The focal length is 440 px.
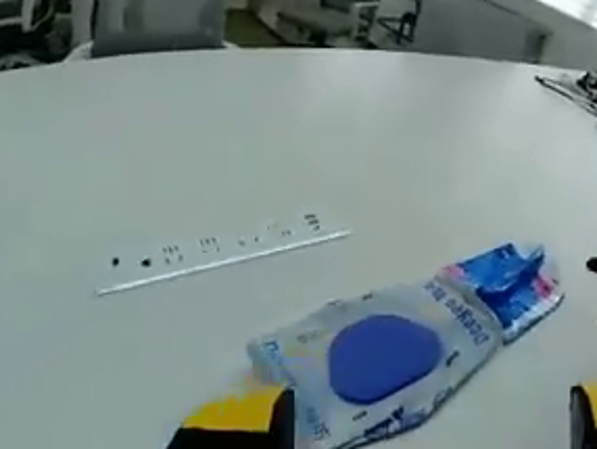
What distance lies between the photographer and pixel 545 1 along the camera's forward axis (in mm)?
2061

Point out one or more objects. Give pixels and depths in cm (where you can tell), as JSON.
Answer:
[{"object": "long white power strip", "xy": [224, 257], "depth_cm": 45.0}, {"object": "round white table", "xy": [3, 331]}, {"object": "blue-and-pink packet", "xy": [506, 289], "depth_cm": 42.3}]

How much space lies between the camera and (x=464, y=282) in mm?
426

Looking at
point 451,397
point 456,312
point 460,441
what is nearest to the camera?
point 460,441

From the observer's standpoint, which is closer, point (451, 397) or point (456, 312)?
point (451, 397)

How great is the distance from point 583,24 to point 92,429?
2.621 meters

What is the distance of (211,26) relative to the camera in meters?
1.381

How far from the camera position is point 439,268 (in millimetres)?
475

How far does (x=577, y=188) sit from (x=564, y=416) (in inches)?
19.79

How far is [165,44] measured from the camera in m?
1.359

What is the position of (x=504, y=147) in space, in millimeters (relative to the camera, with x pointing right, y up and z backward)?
(382, 146, -753)

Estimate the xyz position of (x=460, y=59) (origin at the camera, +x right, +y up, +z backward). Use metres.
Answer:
(0.468, 0.501, -1.194)

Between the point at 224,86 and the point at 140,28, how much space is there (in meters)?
0.785

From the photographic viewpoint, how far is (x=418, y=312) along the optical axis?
0.402 m

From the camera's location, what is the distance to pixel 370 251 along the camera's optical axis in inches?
19.11

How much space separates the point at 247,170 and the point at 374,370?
322mm

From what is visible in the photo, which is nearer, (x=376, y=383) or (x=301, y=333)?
(x=376, y=383)

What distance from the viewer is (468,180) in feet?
2.086
